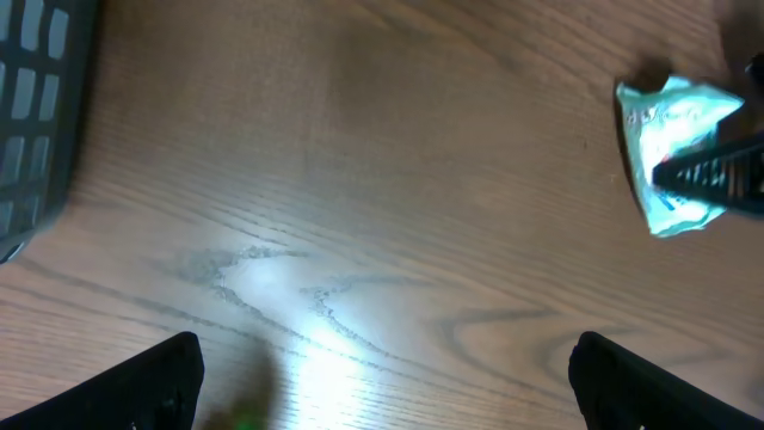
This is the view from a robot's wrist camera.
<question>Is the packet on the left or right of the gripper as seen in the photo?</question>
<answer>right</answer>
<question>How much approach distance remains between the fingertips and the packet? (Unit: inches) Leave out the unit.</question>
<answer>9.2</answer>
